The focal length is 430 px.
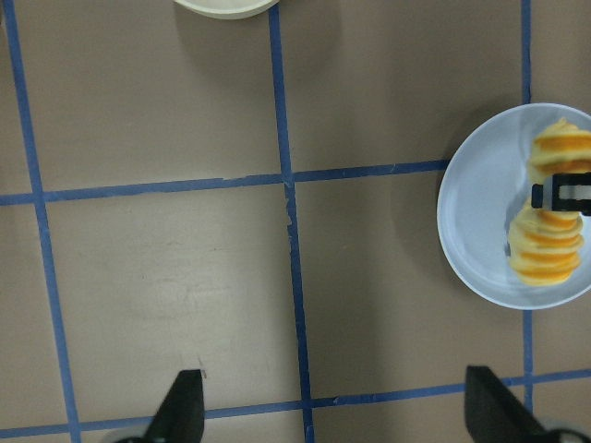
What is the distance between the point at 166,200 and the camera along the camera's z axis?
0.42 metres

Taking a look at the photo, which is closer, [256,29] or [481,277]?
[256,29]

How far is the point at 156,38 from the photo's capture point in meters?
0.40

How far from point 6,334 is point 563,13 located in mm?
637

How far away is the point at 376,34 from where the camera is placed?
0.41 m

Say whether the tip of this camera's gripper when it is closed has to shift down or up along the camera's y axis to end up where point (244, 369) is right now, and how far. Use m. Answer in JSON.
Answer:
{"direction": "down", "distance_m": 0.094}

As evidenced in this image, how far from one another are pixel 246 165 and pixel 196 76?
9.6 cm

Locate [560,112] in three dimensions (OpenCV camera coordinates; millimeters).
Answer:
(249, -106, 406)

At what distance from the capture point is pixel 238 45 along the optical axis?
15.91 inches

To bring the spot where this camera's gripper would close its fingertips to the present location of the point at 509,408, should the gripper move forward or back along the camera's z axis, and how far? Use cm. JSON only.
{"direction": "back", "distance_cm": 4.3}

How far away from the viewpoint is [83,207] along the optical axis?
41.4 centimetres

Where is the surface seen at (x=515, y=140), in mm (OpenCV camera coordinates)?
(216, -82, 424)

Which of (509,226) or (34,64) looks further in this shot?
(509,226)

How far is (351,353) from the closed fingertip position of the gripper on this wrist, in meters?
0.30

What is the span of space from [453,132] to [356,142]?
98 mm

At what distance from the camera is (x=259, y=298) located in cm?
43.6

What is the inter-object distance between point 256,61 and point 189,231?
176 millimetres

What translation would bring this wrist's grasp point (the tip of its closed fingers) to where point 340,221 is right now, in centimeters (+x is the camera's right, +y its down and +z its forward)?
(3.0, -5.9, 27.1)

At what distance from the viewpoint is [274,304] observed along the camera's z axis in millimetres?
437

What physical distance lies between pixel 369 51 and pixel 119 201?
0.926 ft

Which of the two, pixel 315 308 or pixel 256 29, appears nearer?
pixel 256 29

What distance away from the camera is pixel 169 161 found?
1.358 feet

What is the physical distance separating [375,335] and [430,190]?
16.0 cm

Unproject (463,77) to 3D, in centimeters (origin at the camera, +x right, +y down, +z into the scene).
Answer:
(16.2, -14.3, 42.1)

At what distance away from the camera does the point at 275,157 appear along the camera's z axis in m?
0.42
